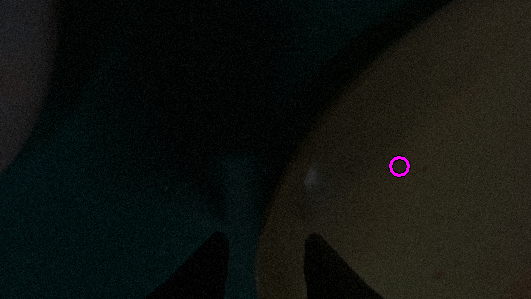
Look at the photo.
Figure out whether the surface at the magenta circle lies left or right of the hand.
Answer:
right
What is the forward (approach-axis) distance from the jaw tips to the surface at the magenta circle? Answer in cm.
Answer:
1.8 cm
